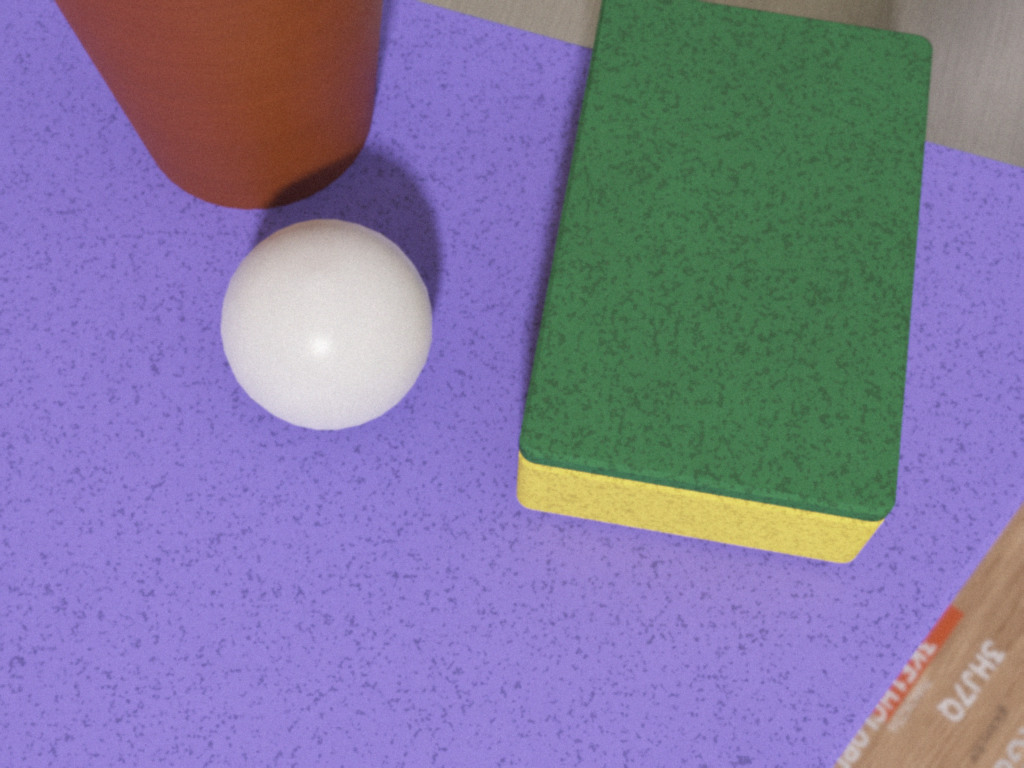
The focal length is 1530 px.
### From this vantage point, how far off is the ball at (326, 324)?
That's 29.2 centimetres.

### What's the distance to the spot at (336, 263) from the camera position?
I'd say 29.5 centimetres.

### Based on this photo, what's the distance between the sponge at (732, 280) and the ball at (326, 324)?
The distance is about 8.1 centimetres.

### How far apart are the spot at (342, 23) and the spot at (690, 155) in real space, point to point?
About 7.6 centimetres, straight-line.

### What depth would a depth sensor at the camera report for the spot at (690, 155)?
Approximately 31.6 centimetres.

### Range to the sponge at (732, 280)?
30.4 centimetres.

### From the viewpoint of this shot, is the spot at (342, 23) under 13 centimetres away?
No

